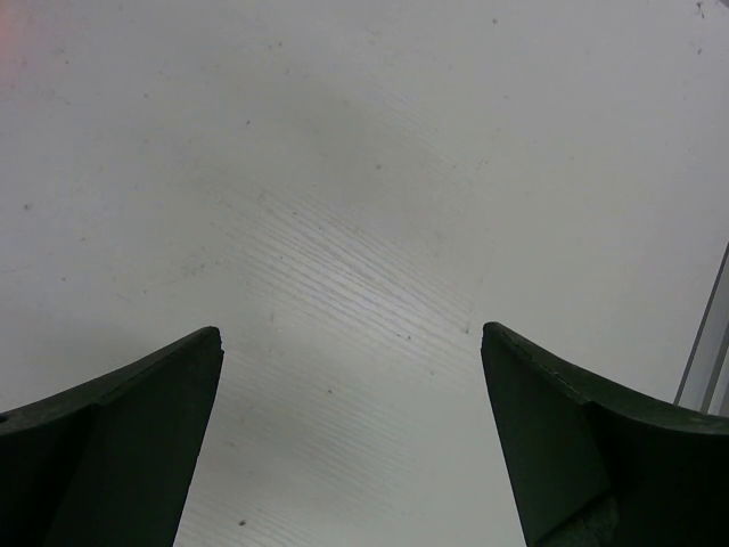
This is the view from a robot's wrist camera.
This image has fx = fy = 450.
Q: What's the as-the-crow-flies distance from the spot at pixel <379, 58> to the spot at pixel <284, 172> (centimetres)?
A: 10.8
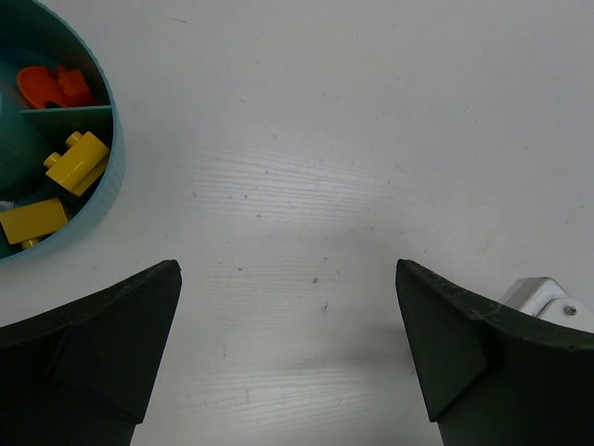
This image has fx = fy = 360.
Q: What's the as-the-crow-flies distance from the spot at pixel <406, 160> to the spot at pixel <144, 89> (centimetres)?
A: 25.8
